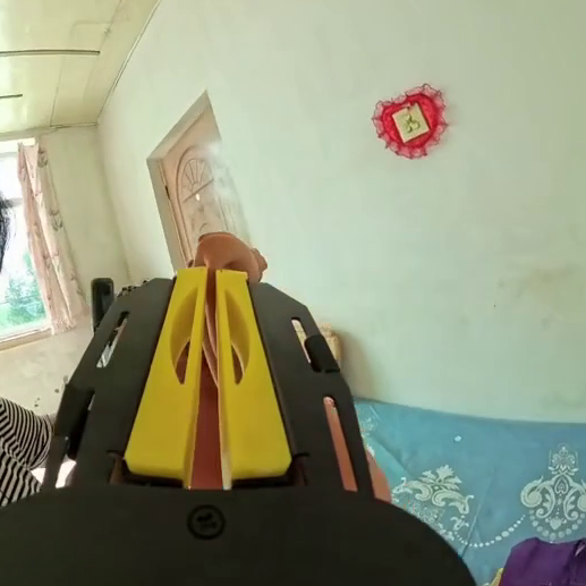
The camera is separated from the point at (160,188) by 2.35 meters.
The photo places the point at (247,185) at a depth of 1.59 meters.
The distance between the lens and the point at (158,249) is 2.59 meters.
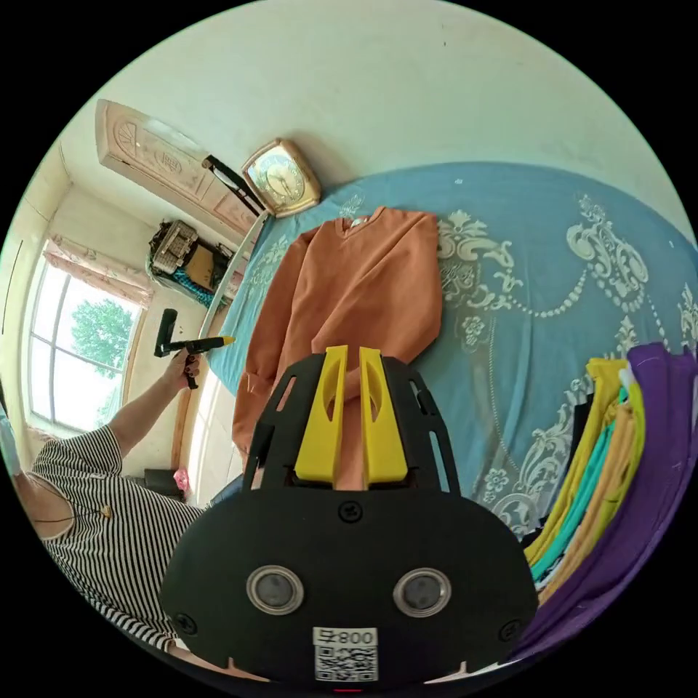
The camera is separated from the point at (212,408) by 2.01 meters.
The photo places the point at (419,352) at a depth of 0.35 meters.
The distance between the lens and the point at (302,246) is 0.60 meters.
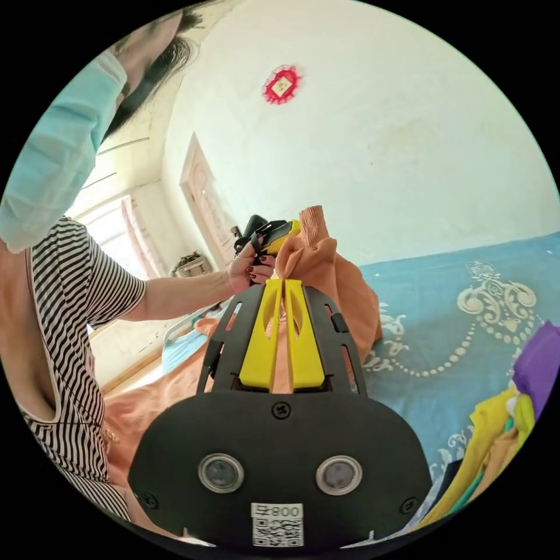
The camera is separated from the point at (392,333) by 0.30 meters.
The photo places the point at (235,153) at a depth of 0.94 meters.
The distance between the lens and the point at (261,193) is 0.98 meters.
